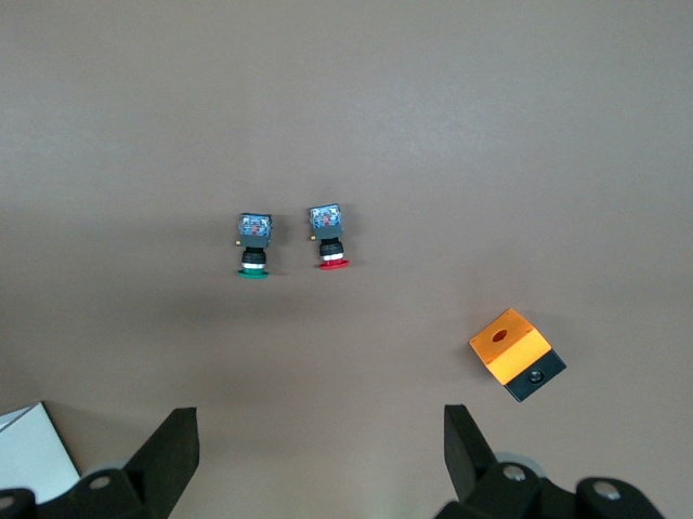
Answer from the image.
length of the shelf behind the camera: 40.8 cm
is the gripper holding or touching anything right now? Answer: it doesn't look like it's holding anything, though a white object sits right by the left finger.
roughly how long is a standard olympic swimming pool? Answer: an olympic swimming pool is 50 metres long.
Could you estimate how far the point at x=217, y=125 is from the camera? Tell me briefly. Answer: Estimated at 497 mm.
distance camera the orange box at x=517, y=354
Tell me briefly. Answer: Estimated at 480 mm.
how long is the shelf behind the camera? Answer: the shelf is 40.8 cm long.
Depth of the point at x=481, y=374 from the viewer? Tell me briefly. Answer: Roughly 568 mm from the viewpoint.
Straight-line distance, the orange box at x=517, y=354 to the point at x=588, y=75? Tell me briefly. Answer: Best guess: 336 mm.
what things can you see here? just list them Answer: two small button-like parts, an orange and black block, a white object, black gripper fingers
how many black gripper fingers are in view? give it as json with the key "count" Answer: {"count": 2}
